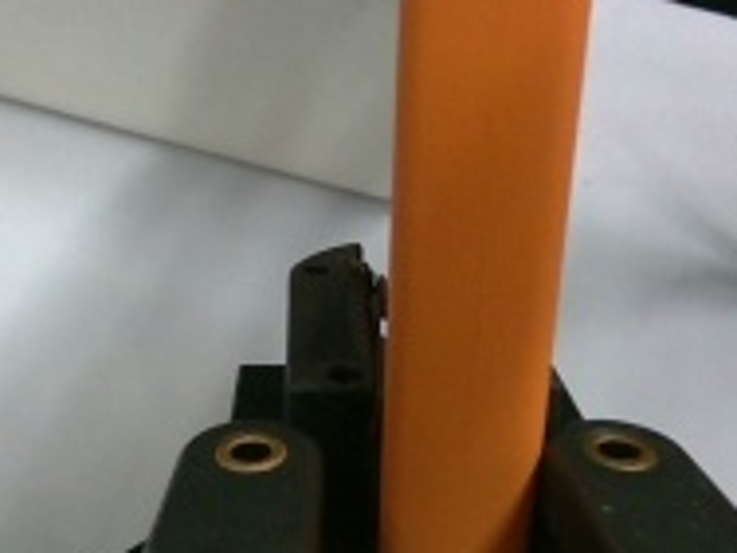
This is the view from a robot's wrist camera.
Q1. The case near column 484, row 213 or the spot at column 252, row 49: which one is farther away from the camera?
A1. The spot at column 252, row 49

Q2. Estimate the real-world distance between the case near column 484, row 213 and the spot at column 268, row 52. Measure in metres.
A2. 0.243 m

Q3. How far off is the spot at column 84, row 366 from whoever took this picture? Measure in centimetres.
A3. 26.7 cm

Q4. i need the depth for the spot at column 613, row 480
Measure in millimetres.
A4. 72 mm

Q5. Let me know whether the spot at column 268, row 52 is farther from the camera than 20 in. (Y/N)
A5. N

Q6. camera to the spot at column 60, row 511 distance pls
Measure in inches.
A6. 9.1 in

